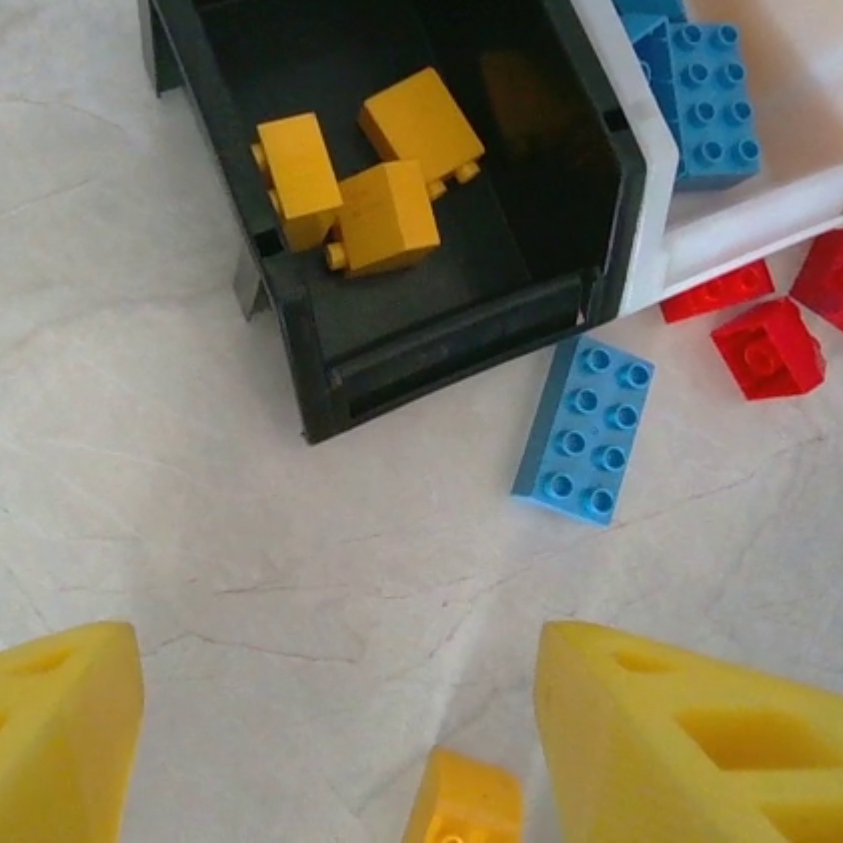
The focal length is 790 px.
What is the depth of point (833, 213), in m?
0.29
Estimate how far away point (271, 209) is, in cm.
21.3
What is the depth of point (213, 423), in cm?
28.1
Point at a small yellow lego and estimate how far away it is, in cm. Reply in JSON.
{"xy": [465, 807], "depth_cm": 25.9}
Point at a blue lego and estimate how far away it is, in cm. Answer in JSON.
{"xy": [587, 427], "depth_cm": 28.4}
